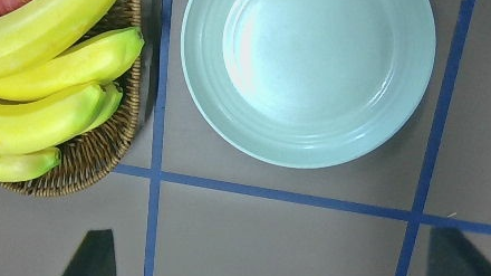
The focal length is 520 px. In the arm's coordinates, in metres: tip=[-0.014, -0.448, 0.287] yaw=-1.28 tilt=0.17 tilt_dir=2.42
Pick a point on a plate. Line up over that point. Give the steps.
Plate: at (307, 46)
Where the gripper would land: (303, 58)
Offset right in the picture ≈ 0.004 m
Offset up in the picture ≈ 0.010 m
Picture right, in the arm's axes = (cos(yaw), sin(yaw)) = (cos(-1.28), sin(-1.28)) = (0.287, -0.958)
Picture up, in the arm's axes = (-sin(yaw), cos(yaw)) = (0.958, 0.287)
Move = offset right × picture right + offset up × picture up = 0.004 × (0.287, -0.958) + 0.010 × (0.958, 0.287) = (0.011, -0.001) m
Goal = tip + move = (-0.014, -0.448) + (0.011, -0.001) = (-0.003, -0.449) m
Distance to move = √(0.011² + (-0.001)²) = 0.011 m
Already lined up (within 0.02 m)? 0.011 < 0.02, so yes
